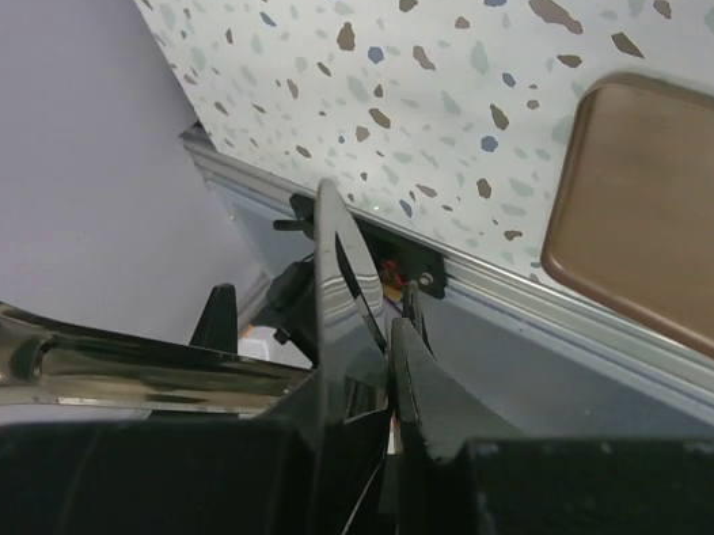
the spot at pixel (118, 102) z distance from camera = 24.2 inches
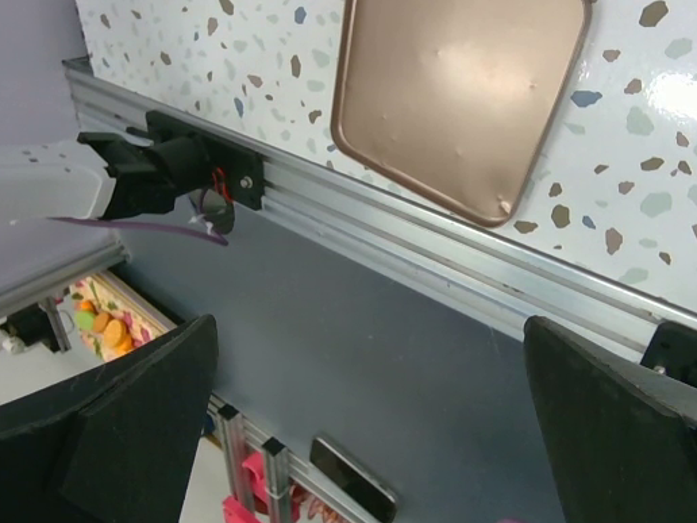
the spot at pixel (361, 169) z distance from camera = 19.6 inches
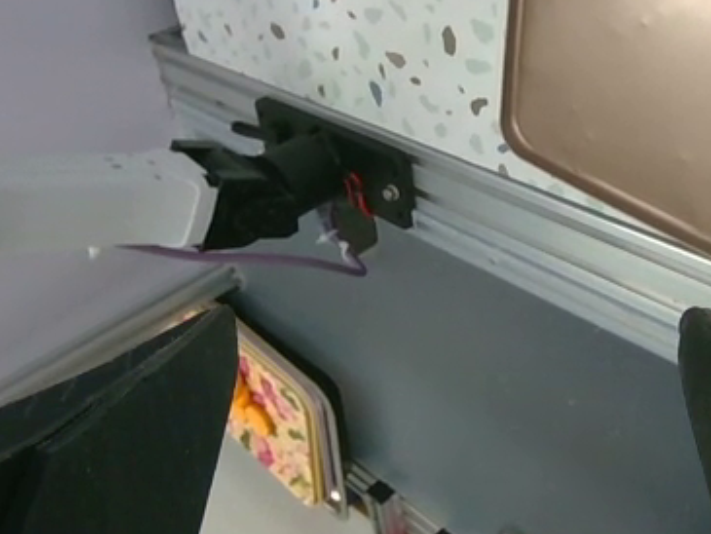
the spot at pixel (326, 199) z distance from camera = 26.2 inches
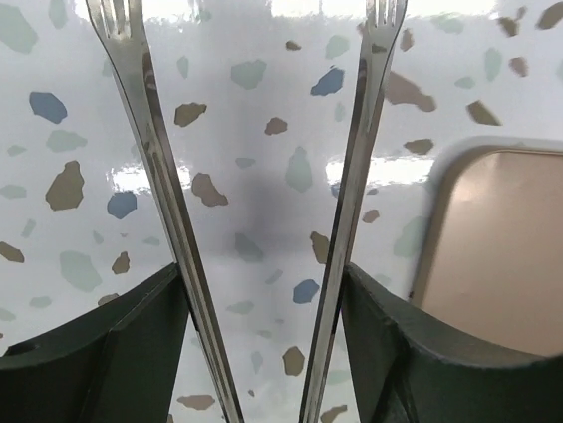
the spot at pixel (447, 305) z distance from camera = 8.2 inches
